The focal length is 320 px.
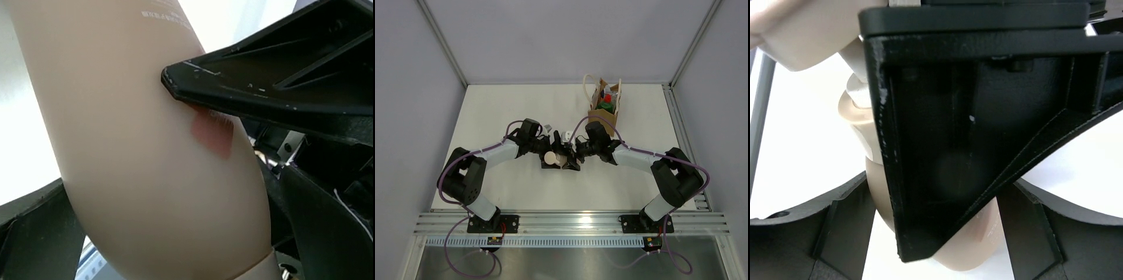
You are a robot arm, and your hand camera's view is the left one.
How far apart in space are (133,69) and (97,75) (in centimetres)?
1.0

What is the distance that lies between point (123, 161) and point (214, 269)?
0.04 metres

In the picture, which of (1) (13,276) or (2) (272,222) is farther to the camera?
(2) (272,222)

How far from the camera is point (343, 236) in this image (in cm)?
8.7

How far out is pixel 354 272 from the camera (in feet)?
0.27

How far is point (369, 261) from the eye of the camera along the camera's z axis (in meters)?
0.07

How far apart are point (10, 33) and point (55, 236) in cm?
9.6

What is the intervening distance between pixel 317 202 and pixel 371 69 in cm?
5.5

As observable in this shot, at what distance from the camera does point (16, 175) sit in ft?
0.64

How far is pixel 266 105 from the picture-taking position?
0.311ft

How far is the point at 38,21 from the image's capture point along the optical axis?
0.10m

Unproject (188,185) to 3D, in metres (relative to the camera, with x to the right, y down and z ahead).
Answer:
(0.001, 0.013, 0.088)

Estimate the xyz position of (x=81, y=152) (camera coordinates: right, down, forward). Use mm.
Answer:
(-30, 3, 90)

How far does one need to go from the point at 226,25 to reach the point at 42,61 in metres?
0.29

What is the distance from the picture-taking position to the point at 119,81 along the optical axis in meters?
0.09

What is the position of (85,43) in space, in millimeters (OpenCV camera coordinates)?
(-30, -29, 94)

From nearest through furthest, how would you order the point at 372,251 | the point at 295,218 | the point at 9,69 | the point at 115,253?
the point at 372,251, the point at 115,253, the point at 295,218, the point at 9,69

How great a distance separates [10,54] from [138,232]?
0.374 ft

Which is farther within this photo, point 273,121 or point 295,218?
point 295,218

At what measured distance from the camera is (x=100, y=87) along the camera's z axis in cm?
9.1

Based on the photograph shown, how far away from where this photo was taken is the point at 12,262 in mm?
81

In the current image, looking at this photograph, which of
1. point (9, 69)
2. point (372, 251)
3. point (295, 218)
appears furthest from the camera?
point (9, 69)

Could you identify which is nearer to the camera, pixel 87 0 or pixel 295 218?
pixel 87 0
